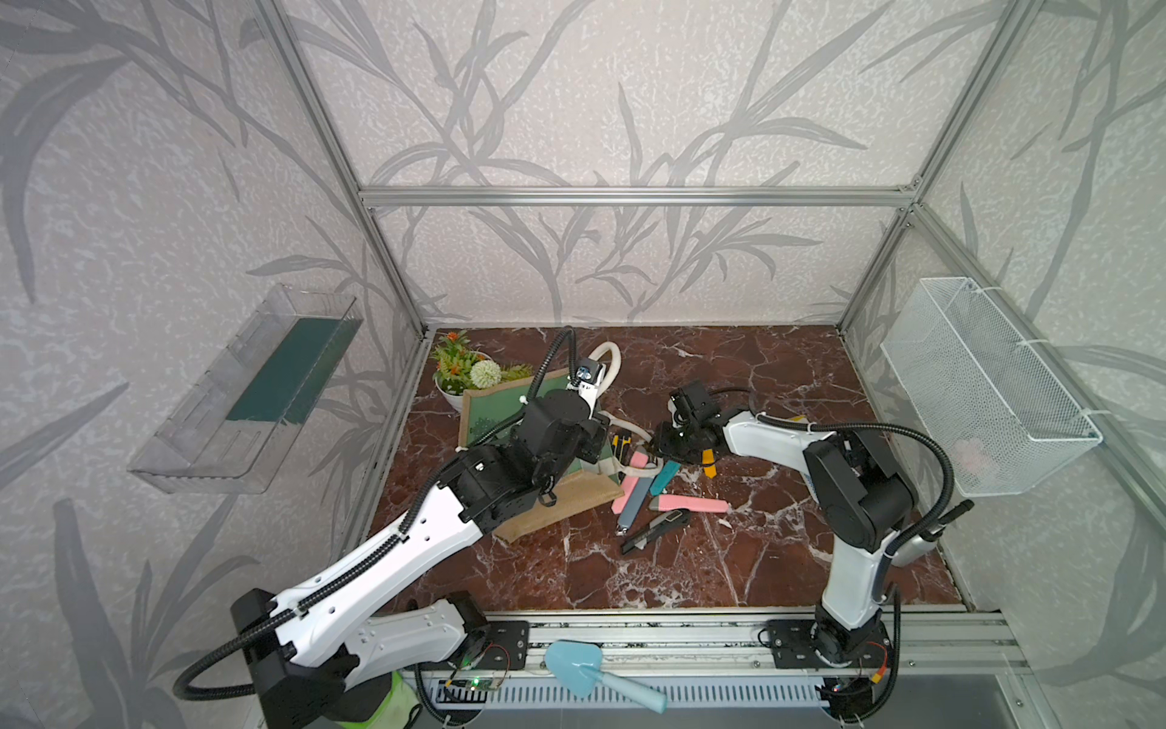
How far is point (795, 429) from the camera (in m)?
0.597
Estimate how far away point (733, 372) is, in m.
1.136
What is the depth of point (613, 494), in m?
0.823
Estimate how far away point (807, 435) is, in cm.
57.3
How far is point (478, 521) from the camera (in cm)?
45.8
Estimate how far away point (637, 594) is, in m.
0.806
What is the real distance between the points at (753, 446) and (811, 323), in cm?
73.9
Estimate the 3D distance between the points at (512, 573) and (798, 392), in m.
0.764
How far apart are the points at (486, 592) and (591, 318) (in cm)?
72.4
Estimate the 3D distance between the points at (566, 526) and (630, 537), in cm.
12.7
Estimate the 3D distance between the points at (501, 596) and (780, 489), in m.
0.587
